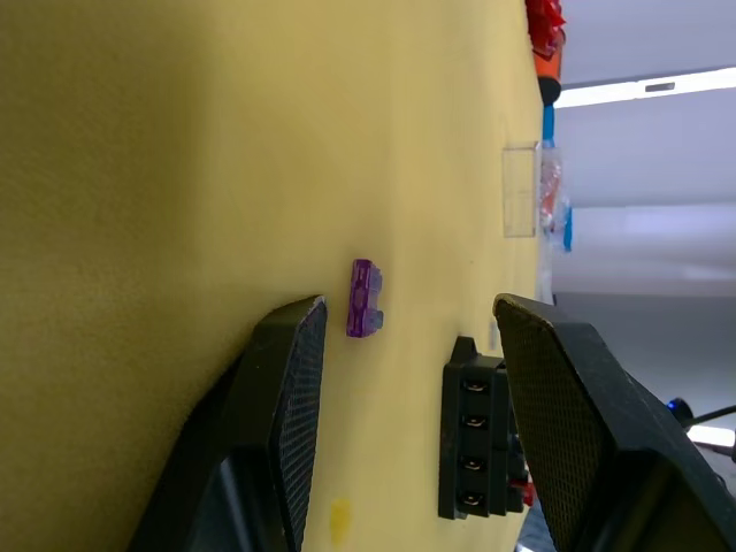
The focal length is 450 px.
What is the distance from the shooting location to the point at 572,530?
0.215 ft

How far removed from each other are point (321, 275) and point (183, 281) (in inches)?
1.50

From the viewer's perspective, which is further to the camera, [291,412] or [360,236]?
[360,236]

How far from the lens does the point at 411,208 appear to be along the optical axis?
151 millimetres

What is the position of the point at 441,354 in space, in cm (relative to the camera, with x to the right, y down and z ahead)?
(3.2, 3.7, 19.2)

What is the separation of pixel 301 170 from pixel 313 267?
0.067 feet

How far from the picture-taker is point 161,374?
0.209ft

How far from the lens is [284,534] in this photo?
0.07 metres

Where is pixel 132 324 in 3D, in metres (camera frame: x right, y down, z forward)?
(-0.031, 0.008, 0.061)

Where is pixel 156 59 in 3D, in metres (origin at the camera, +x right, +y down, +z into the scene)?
(-0.029, -0.029, 0.062)

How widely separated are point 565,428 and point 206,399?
5.4 centimetres

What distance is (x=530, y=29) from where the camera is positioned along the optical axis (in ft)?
1.63

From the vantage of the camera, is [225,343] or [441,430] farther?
[441,430]

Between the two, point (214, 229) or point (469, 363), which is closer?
point (214, 229)

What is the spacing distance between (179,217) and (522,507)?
0.19 meters

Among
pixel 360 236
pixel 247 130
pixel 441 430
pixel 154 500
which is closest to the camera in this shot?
pixel 154 500

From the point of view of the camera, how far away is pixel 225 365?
7.4 cm

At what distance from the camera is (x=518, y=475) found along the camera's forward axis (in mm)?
189

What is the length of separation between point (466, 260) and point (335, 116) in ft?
0.46

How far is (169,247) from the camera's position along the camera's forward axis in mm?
65

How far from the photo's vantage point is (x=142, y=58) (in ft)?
0.20

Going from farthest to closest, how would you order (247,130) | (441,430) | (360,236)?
1. (441,430)
2. (360,236)
3. (247,130)
